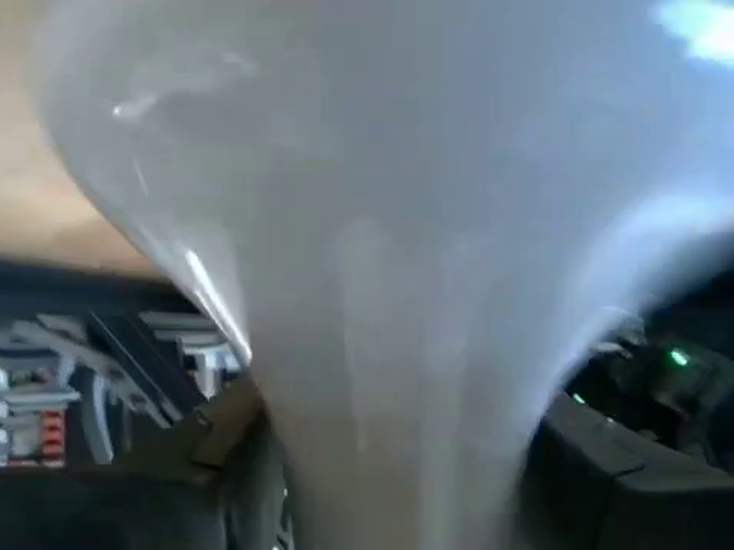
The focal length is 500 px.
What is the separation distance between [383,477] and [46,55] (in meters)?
0.092

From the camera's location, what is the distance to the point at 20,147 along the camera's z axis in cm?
10.9

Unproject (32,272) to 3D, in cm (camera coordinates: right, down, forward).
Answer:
(-14.3, -0.1, 19.9)

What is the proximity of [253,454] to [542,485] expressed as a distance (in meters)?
0.041

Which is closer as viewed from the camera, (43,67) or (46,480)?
(46,480)

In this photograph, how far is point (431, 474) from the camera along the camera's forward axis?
0.078 metres

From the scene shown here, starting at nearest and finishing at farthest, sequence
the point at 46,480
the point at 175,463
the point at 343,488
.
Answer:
the point at 46,480
the point at 175,463
the point at 343,488

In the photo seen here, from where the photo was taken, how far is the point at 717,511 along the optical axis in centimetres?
4.4

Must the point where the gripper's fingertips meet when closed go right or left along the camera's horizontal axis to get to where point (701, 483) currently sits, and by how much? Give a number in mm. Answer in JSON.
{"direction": "right", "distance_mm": 32}

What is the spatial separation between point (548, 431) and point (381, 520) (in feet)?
0.095

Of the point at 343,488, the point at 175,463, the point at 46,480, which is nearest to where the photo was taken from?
the point at 46,480

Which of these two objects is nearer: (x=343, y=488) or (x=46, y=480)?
(x=46, y=480)

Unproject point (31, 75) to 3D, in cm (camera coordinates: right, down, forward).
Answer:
(-6.2, -3.7, 8.6)

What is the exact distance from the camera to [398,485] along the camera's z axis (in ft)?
0.253

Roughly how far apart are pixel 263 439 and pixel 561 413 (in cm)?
4.3

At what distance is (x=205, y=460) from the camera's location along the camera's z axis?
56 mm

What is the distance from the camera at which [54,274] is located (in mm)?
207

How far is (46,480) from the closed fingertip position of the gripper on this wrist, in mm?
80

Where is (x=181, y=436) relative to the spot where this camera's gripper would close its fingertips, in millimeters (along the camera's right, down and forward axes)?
(-25, 1, -47)

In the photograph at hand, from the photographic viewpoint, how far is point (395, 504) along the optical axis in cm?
7.7

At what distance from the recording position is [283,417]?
77 mm

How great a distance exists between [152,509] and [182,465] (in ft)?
0.062

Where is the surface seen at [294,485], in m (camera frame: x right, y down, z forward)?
(-0.012, 0.035, 0.081)

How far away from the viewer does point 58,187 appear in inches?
5.26
